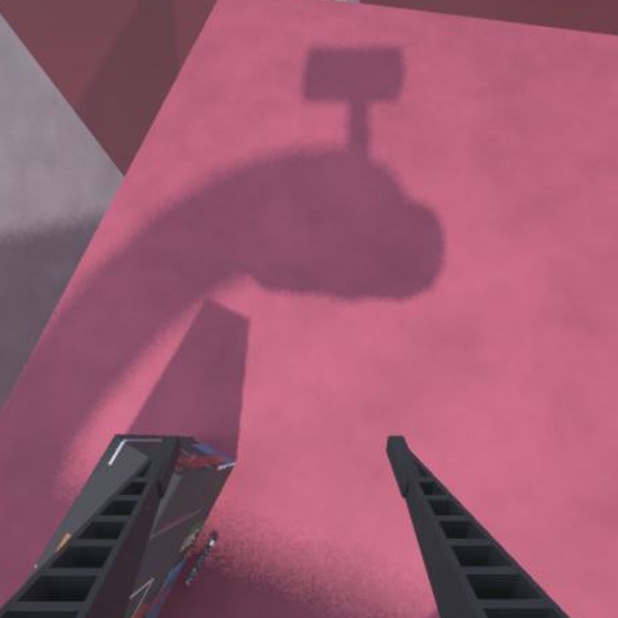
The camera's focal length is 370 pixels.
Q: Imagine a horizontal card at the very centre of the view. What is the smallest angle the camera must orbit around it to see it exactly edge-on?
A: about 70°
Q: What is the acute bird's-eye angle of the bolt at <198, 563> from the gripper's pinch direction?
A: about 59°
